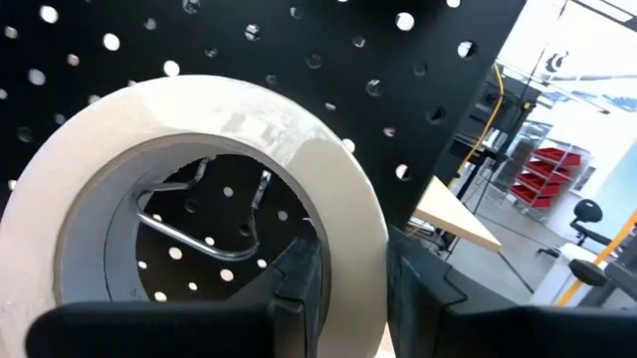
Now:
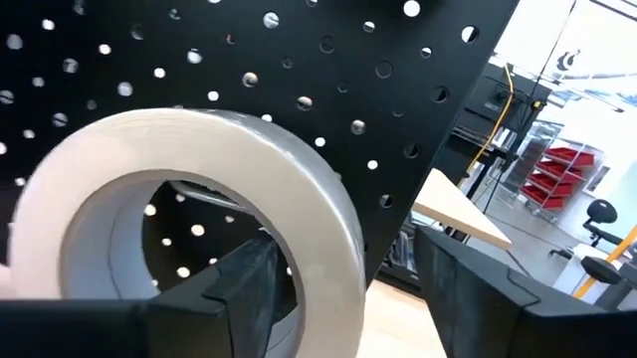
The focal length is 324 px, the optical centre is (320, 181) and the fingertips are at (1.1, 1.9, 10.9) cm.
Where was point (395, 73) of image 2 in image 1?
[388, 90]
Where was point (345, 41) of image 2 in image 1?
[334, 55]
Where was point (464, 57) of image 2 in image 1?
[461, 73]
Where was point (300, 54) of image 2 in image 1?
[285, 68]
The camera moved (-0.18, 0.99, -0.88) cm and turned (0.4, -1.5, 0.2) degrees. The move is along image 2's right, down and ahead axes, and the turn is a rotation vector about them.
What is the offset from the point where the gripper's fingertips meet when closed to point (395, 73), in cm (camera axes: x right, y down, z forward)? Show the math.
In image 1: (388, 90)
Lens distortion: small
Without the rotation = (388, 90) rotated by (-0.4, 1.5, -0.2) degrees = (396, 92)
Disparity in y = 92 - 73 = 19 px
Pixels from centre = 92 - 181 = -89 px
Depth = (focal length * move down - pixels from centre * move ahead) / disparity = (324 * 0.99 - (-89) * (-0.88)) / 19 = (320.76 - 78.32) / 19 = 242.44 / 19 = 12.8 cm
Right of the camera = (x - centre x) * depth / focal length = (395 - 320) * 12.8 / 324 = 3.0 cm
Down from the camera = (y - centre y) * depth / focal length = (73 - 181) * 12.8 / 324 = -4.3 cm
Offset = (right, down, depth) - fingertips = (3.0, -4.3, 12.8) - (1.1, 1.9, 10.9) = (1.9, -6.2, 1.9) cm
If I closed now, would that point be between the fingertips? no
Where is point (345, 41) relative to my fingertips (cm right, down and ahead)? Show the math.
In image 1: (334, 55)
Lens distortion: small
Without the rotation = (334, 55) rotated by (-0.4, 1.5, -0.2) degrees = (342, 57)
Disparity in y = 57 - 41 = 16 px
Pixels from centre = 57 - 181 = -124 px
Depth = (focal length * move down - pixels from centre * move ahead) / disparity = (324 * 0.99 - (-124) * (-0.88)) / 16 = (320.76 - 109.12) / 16 = 211.64 / 16 = 13.2 cm
Right of the camera = (x - centre x) * depth / focal length = (345 - 320) * 13.2 / 324 = 1.0 cm
Down from the camera = (y - centre y) * depth / focal length = (41 - 181) * 13.2 / 324 = -5.7 cm
Offset = (right, down, depth) - fingertips = (1.0, -5.7, 13.2) - (1.1, 1.9, 10.9) = (-0.1, -7.6, 2.3) cm
If I closed now, would that point be between the fingertips? no
